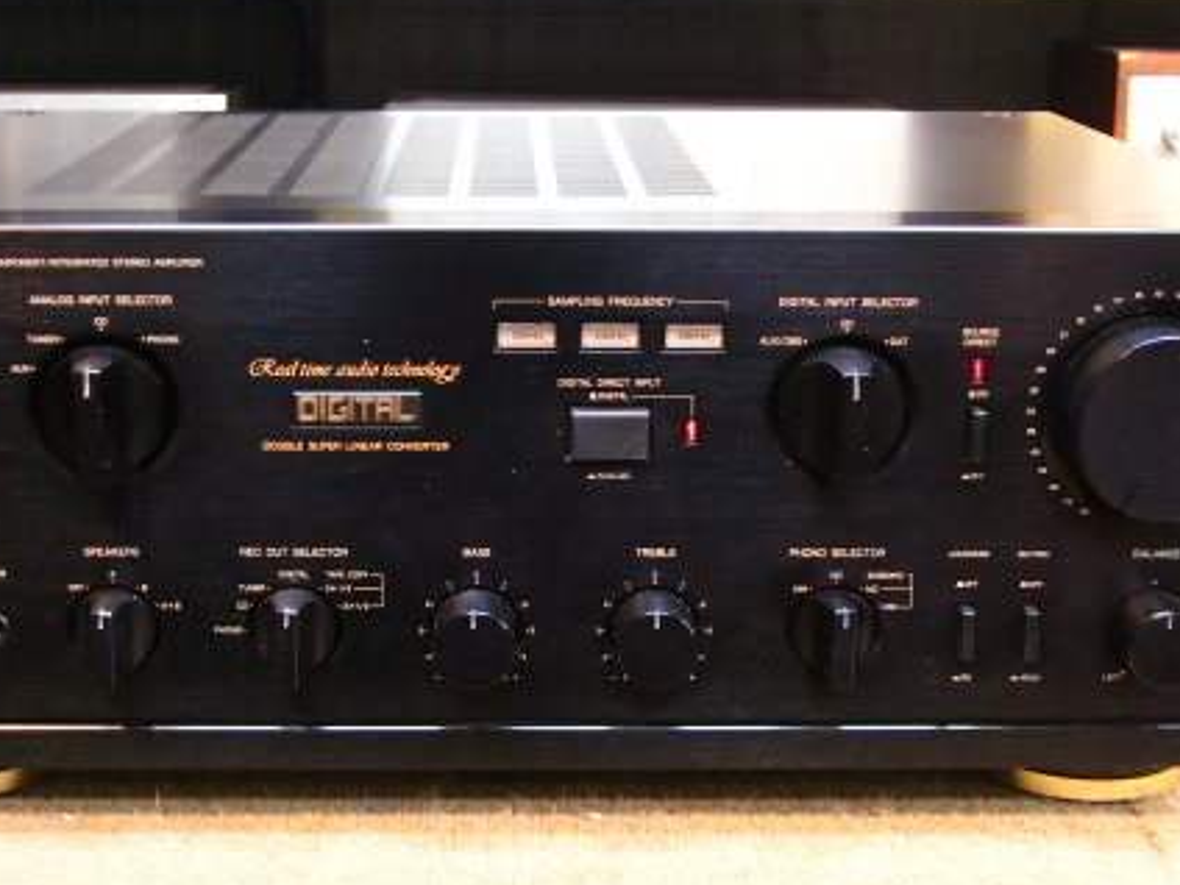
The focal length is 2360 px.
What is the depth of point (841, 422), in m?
0.613
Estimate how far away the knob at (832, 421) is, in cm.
62.3
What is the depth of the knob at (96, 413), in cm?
62.0
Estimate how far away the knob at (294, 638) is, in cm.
64.0
